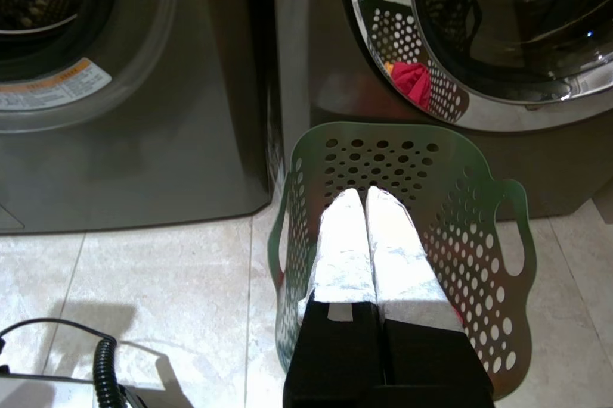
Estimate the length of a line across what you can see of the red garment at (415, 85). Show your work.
Real size ≈ 4.8 cm
Opposite edges: (394, 84), (430, 87)
Apparent size = √((430 - 394)² + (87 - 84)²) = 36 px
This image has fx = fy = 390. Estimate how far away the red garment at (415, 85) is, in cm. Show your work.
Distance from the camera = focal length · real size / apparent size = 390 · 4.8 / 36 = 52.0 cm
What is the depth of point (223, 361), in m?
0.660
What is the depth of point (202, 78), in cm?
52.2
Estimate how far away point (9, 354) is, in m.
0.645
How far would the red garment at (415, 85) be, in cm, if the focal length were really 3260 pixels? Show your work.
Distance from the camera = focal length · real size / apparent size = 3260 · 4.8 / 36 = 434.7 cm
